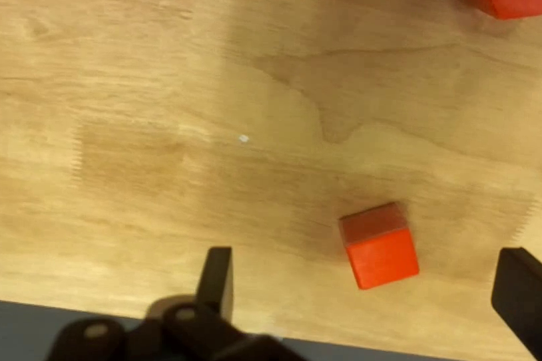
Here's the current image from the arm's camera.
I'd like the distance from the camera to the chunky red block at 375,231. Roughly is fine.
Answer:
I'd estimate 11 inches.
